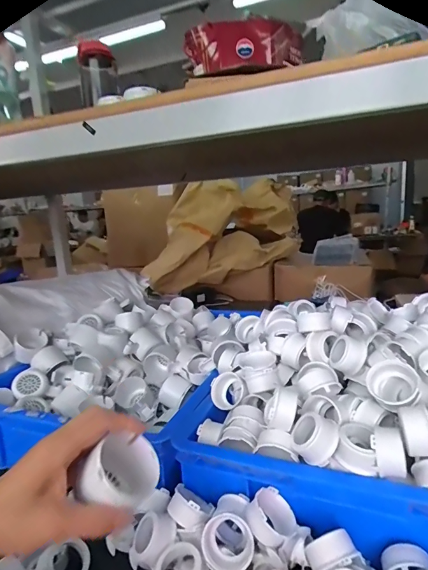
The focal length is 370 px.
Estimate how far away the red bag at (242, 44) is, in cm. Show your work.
Edges: (184, 52), (302, 37)
Actual size ≈ 27.1 cm
Size in the image = √((302 − 184)² + (52 − 37)²) = 119 px
Depth = focal length × actual size ÷ size in the image = 370 × 27.1 ÷ 119 = 84.3 cm
